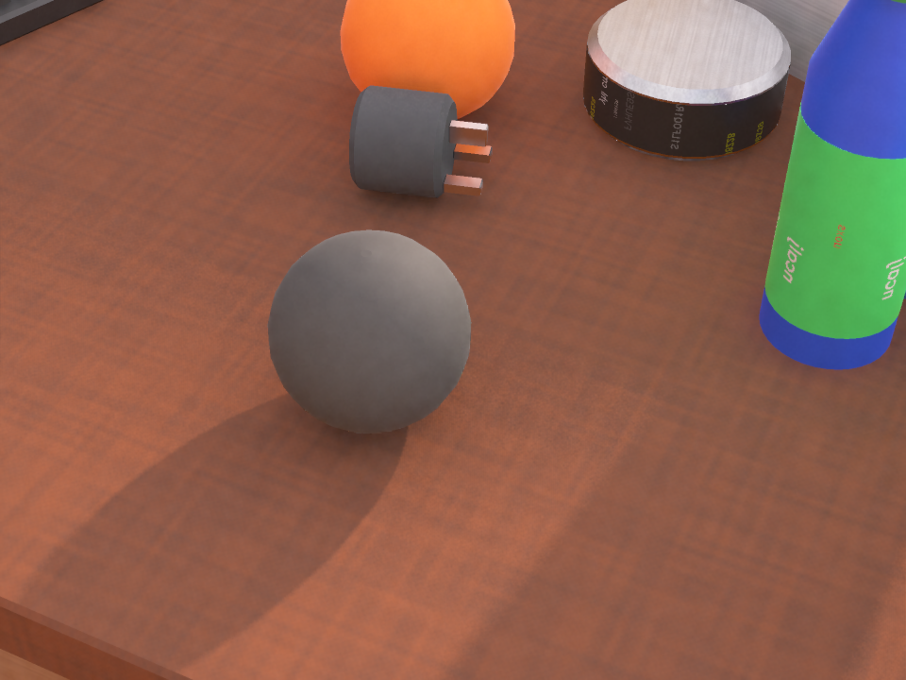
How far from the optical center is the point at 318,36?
679mm

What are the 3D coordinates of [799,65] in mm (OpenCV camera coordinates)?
(154, -121, 650)

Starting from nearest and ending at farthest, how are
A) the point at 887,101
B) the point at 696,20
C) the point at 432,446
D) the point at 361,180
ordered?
the point at 887,101 < the point at 432,446 < the point at 361,180 < the point at 696,20

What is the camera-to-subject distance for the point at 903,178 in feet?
1.517

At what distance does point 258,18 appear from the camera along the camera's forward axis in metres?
0.690

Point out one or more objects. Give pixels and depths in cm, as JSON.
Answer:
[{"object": "can", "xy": [685, 76], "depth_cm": 59.2}, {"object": "ball", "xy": [369, 331], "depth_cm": 45.0}]

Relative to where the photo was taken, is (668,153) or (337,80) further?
(337,80)

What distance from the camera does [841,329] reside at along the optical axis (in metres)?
0.506

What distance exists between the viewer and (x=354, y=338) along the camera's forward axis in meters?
0.450

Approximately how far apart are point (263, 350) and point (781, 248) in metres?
0.185

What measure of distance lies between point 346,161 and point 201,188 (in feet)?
0.199

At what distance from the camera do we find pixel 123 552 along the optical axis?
1.502ft

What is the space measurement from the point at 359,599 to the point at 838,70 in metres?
0.218

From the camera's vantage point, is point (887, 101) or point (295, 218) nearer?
point (887, 101)

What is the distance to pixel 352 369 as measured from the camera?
1.483 feet

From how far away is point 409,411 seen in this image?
1.529 ft

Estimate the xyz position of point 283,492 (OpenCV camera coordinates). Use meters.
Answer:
(-0.055, 0.049, 0.476)

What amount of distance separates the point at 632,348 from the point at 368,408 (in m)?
0.114
